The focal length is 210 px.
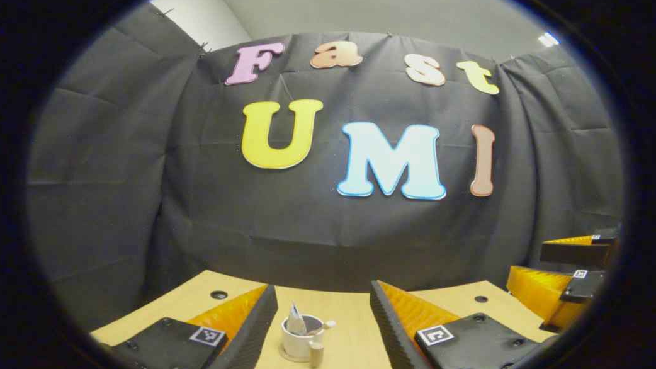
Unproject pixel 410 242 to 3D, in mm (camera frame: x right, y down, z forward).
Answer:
(309, 243, 682)

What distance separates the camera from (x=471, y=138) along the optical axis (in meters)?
0.726

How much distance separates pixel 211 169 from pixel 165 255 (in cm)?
57.8

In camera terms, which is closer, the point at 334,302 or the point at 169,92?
the point at 334,302

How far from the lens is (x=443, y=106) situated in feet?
2.483

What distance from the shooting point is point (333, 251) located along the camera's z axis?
0.694m

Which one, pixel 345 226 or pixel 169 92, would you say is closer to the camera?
pixel 345 226

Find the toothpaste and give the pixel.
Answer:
[294, 322]

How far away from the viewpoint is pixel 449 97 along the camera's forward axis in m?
0.758

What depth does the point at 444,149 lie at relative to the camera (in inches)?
28.63

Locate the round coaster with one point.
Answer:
(288, 357)

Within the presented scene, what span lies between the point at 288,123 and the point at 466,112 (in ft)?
2.771

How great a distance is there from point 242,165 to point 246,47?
971 mm

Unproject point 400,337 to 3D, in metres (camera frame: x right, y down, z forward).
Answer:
(0.035, 0.079, 0.062)

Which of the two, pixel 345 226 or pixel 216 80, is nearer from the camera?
pixel 345 226

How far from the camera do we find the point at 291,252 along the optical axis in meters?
0.700

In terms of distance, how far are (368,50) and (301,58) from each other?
14.74 inches

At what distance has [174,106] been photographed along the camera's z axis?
88.8 cm

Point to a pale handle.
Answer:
[315, 354]

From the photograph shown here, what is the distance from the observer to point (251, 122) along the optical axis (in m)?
0.818

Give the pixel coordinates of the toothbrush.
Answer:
[325, 326]
